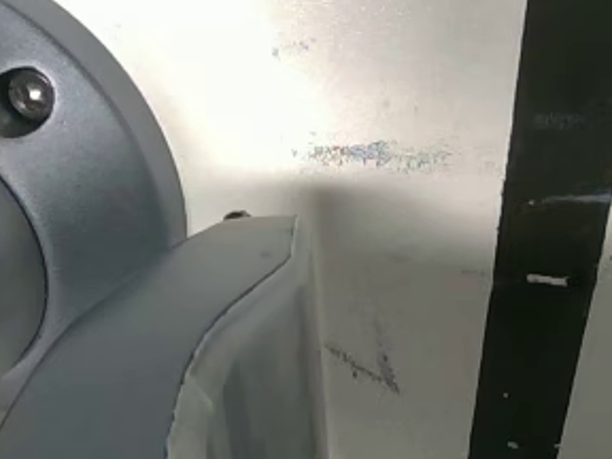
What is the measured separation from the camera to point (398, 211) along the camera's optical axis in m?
0.165

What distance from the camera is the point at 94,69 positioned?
156mm

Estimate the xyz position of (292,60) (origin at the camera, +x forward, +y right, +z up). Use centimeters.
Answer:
(15.6, -0.3, 3.1)

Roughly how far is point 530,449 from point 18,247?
12.0 cm

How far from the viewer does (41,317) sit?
0.540 ft

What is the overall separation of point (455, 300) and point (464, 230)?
0.016 m

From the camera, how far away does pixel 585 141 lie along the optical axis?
152mm

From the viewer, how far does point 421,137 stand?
0.516ft

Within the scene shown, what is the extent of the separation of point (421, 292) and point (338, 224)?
0.074 feet

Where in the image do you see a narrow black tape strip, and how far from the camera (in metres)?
[570,175], 0.155 metres

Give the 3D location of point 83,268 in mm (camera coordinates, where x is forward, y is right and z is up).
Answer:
(162, -44, -8)

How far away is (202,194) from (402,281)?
45mm

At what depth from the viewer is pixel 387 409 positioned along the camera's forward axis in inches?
7.45

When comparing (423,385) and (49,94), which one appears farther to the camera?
(423,385)

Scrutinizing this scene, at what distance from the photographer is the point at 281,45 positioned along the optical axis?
15.5cm

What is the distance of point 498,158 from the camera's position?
0.513 ft
